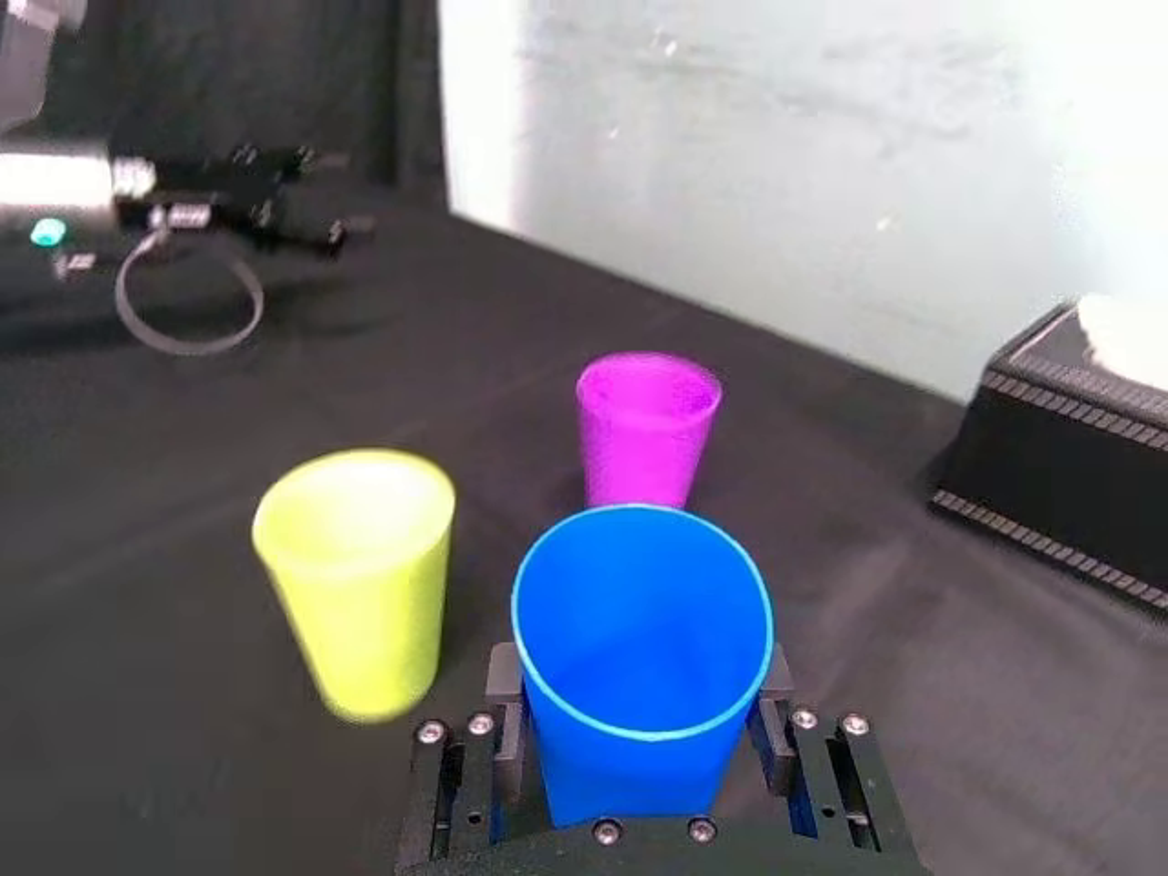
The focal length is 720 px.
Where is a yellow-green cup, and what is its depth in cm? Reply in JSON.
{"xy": [360, 575], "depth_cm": 21.2}
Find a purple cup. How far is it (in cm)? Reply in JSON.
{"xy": [648, 429], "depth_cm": 30.0}
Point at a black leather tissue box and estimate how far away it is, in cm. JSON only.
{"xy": [1079, 473], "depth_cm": 33.8}
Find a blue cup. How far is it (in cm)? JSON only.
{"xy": [641, 657], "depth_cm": 20.0}
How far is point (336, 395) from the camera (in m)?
0.464
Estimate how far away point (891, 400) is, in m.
0.509
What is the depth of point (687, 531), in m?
0.178
